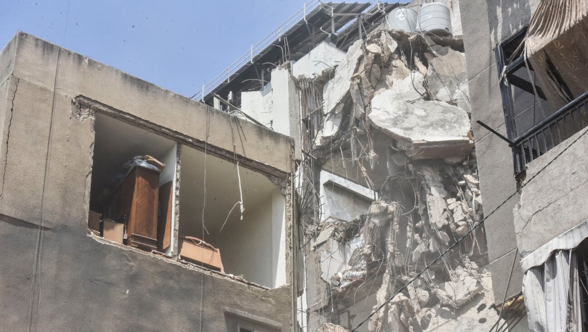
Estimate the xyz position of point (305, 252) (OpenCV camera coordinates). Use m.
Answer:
(0.29, 2.25, 20.81)

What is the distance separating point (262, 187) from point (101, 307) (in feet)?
11.8

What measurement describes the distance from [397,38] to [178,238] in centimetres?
1184

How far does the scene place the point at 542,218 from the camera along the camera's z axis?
8.72 m

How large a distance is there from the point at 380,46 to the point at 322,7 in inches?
247

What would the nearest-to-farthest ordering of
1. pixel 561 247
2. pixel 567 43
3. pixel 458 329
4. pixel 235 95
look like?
pixel 561 247, pixel 567 43, pixel 458 329, pixel 235 95

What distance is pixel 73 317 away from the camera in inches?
342

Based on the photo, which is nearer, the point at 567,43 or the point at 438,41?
the point at 567,43

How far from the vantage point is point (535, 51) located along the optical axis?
957 centimetres

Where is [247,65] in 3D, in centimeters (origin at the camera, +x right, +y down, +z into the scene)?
(-156, -340, 2716)

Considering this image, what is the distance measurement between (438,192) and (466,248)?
1544 millimetres

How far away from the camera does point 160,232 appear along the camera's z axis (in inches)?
416

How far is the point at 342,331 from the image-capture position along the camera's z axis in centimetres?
1823

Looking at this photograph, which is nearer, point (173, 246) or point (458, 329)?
point (173, 246)

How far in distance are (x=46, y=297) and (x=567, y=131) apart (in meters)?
6.15

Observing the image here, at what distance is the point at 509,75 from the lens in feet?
33.3

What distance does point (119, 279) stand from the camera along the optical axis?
9.30 meters

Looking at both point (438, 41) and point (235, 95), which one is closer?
point (438, 41)

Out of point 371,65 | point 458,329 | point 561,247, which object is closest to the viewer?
point 561,247

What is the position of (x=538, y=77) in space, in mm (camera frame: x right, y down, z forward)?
(2976, -1075, 9742)

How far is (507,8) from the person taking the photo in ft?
35.8

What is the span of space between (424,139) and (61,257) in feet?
37.4

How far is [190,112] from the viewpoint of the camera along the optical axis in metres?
11.2
